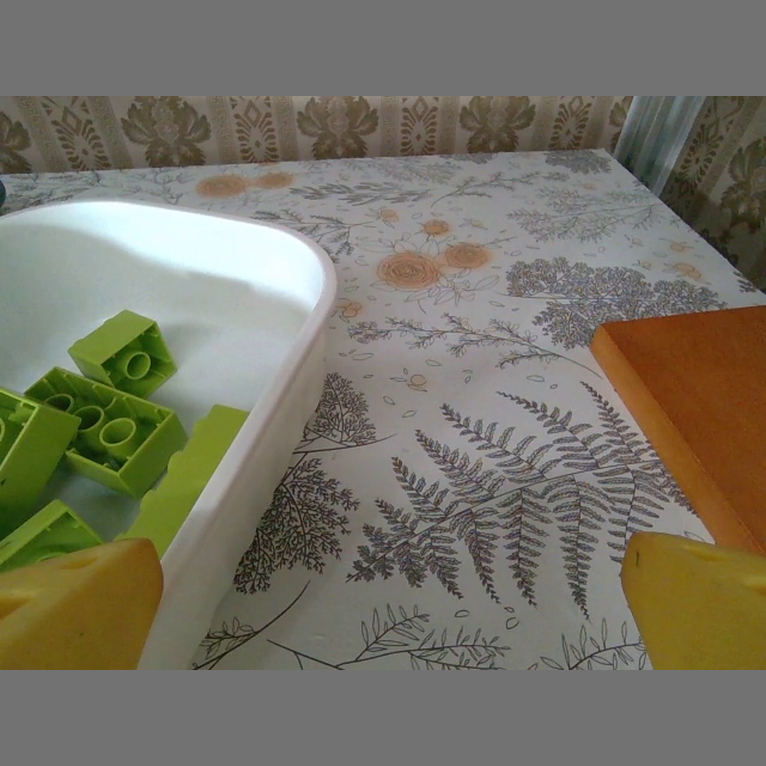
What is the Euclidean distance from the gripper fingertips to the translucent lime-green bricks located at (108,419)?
Around 14.2 centimetres to the translucent lime-green bricks located at (108,419).

